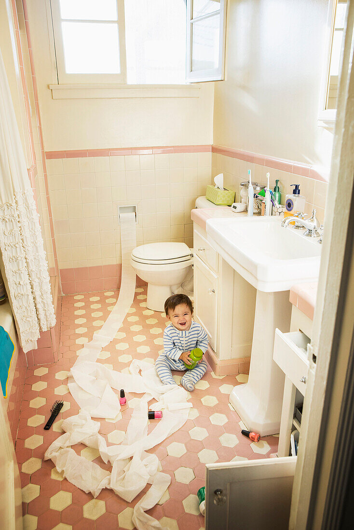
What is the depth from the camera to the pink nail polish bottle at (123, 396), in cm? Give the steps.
Opposite edges: (122, 389), (122, 405)
True size across the view ≈ 8.5 cm
Apparent size = 405 - 389 = 16 px
Focal length ≈ 410 px
Distance from the camera = focal length × true size / apparent size = 410 × 8.5 / 16 = 217.8 cm
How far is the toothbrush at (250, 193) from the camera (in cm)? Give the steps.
Opposite edges: (250, 170), (249, 216)
True size across the view ≈ 27.1 cm
Apparent size = √((250 - 249)² + (216 - 170)²) = 46 px
Distance from the camera = focal length × true size / apparent size = 410 × 27.1 / 46 = 241.5 cm
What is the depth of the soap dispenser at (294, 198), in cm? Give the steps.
Opposite edges: (295, 184), (293, 214)
True size across the view ≈ 16.0 cm
Apparent size = √((295 - 293)² + (214 - 184)²) = 30 px
Distance from the camera = focal length × true size / apparent size = 410 × 16.0 / 30 = 218.7 cm
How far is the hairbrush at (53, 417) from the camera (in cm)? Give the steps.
Opposite edges: (60, 400), (44, 429)
True size across the view ≈ 17.0 cm
Apparent size = √((60 - 44)² + (429 - 400)²) = 33 px
Distance from the camera = focal length × true size / apparent size = 410 × 17.0 / 33 = 211.2 cm
